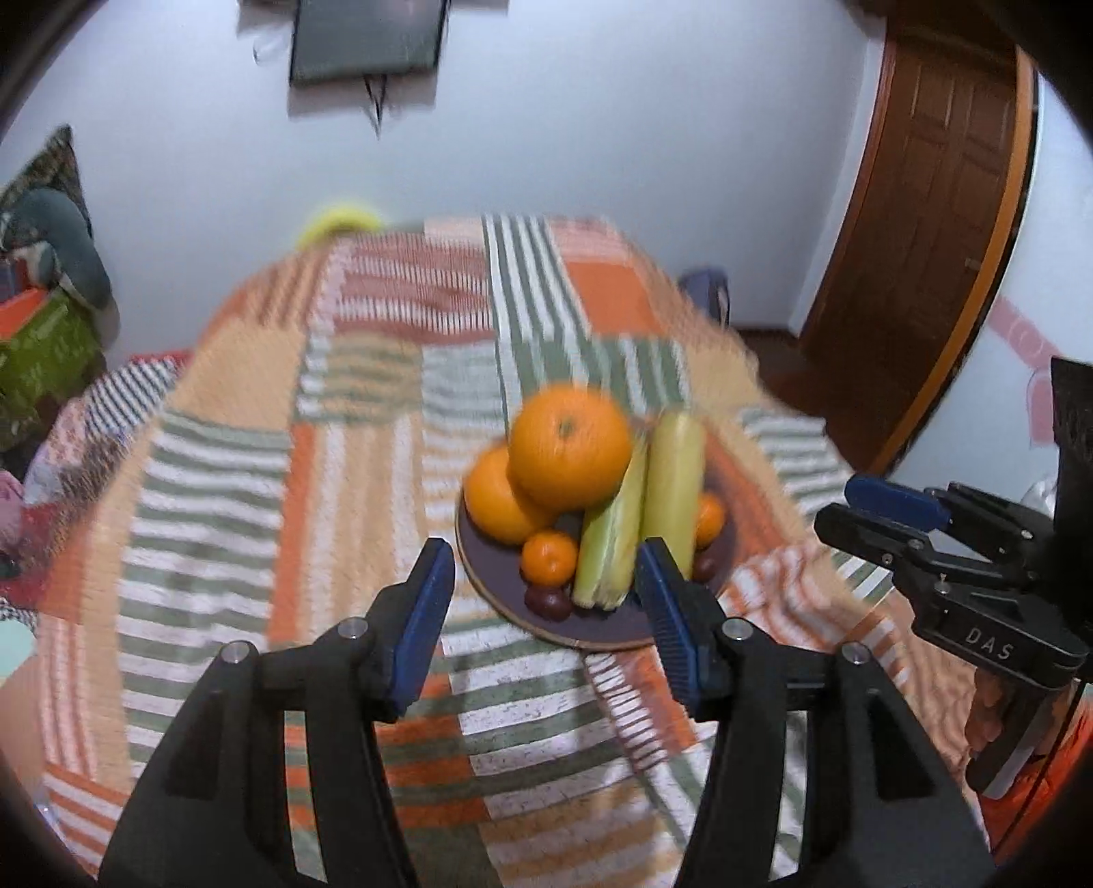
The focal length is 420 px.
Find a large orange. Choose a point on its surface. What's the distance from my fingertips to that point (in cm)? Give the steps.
Where the fingertips would meet: pixel (547, 550), depth ≈ 13.1 cm
Large orange: pixel (571, 445), depth ≈ 20.9 cm
Ahead = object depth - fingertip depth = 20.9 - 13.1 = 7.8 cm
Right of the fingertips ≈ 1.2 cm
Down from the fingertips ≈ -3.3 cm
Straight-line distance = √(ahead² + right² + down²) = √(7.8² + 1.2² + (-3.3)²) = 8.6 cm
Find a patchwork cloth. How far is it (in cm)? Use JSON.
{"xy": [320, 429], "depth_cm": 31.5}
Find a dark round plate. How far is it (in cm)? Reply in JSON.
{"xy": [491, 565], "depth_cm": 24.7}
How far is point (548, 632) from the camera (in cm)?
21.5
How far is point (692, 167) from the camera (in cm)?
120.9
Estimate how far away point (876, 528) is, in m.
0.126
